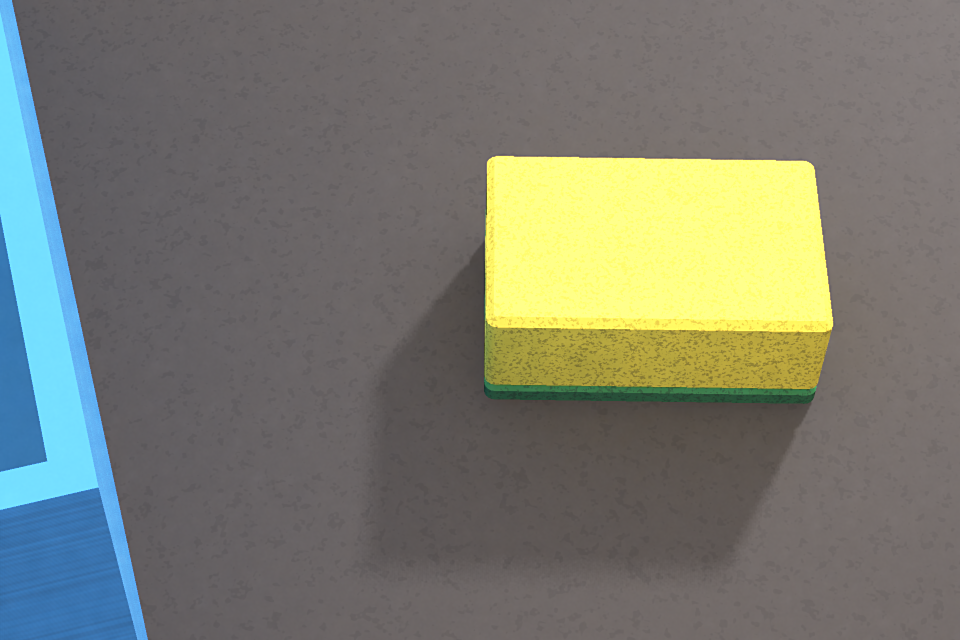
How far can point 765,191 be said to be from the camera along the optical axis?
21.38 inches

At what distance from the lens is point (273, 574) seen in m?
0.51

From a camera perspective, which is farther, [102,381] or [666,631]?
[102,381]

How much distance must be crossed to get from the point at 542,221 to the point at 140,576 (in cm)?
13.9

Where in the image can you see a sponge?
(654, 280)

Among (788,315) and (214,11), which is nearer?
(788,315)

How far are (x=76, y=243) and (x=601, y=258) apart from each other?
154mm

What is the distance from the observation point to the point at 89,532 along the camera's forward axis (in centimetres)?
33.7

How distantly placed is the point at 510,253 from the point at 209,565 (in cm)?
11.2

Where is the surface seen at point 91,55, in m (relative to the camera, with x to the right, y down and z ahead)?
(-0.119, -0.081, 0.618)

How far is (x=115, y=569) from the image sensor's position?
348 millimetres

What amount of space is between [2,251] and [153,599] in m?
0.12

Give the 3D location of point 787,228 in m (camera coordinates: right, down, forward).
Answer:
(0.082, -0.024, 0.536)

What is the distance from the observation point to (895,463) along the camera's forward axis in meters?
0.53

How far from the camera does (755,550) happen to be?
0.52 meters

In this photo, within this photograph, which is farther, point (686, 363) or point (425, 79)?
point (425, 79)

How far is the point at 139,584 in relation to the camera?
50.9 centimetres

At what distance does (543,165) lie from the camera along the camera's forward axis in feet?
1.80
